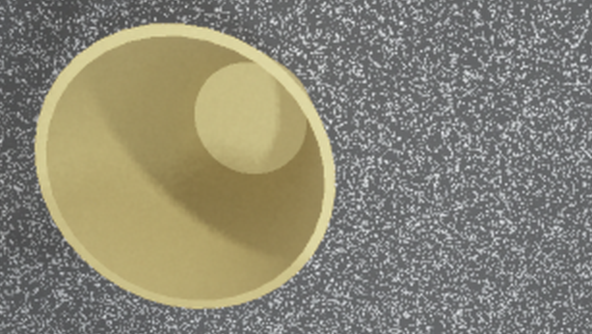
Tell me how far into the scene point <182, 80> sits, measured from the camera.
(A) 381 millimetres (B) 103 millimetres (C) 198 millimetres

(C)

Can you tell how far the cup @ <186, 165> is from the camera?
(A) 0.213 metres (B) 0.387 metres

(A)

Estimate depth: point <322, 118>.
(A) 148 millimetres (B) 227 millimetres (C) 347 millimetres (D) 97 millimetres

(B)

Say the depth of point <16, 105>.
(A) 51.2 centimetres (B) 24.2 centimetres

(B)

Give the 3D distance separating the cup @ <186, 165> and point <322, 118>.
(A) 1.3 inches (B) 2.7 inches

(B)

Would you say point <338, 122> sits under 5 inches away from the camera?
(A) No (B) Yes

(A)

